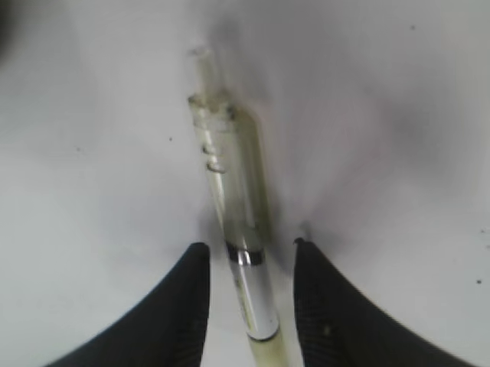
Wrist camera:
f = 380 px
Prompt: In which direction and by how much should the end effector translate sideways to align with the pen @ <238, 191>?
Response: Left by 0.4 centimetres.

Prompt: To aim straight at the pen @ <238, 191>, how far up or down in the gripper's own frame should the gripper travel?
A: down by 3.0 centimetres
B: up by 3.0 centimetres
Response: B

